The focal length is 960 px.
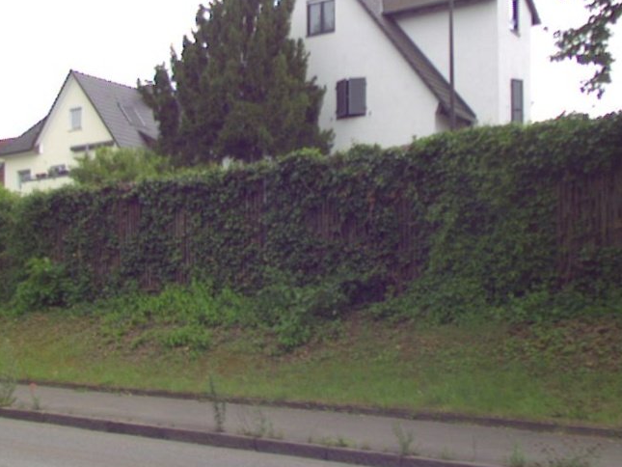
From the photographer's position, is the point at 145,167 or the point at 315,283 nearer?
the point at 315,283

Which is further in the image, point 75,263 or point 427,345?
point 75,263

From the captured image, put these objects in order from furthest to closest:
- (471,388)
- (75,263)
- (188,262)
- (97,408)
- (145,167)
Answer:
(145,167) > (75,263) > (188,262) > (97,408) > (471,388)

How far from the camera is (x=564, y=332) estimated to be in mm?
14435

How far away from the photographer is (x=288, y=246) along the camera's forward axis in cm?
1915

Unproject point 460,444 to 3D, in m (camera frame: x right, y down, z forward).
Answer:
(1.67, 2.31, 10.88)

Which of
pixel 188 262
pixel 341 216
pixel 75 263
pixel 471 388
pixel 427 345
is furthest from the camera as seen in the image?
pixel 75 263

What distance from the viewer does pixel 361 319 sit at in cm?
1722

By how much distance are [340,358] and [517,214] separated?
3.67 meters

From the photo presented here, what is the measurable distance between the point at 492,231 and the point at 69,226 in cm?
1126

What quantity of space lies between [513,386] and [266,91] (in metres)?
18.8

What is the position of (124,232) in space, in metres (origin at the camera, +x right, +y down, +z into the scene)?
(-4.32, -0.04, 22.01)

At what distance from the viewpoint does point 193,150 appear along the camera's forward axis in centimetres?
3108

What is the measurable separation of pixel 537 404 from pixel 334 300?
5.88 meters

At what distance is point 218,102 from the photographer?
2903cm

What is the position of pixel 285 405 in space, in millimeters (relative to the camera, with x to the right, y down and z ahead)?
(-366, 2414, 13755)

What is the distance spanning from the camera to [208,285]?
796 inches

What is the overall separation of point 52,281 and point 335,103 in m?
14.1

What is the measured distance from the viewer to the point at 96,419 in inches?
507

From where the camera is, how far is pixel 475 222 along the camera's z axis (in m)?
16.5

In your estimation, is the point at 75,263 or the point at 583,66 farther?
the point at 75,263

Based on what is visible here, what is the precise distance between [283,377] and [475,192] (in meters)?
4.43

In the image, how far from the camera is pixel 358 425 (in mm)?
12403
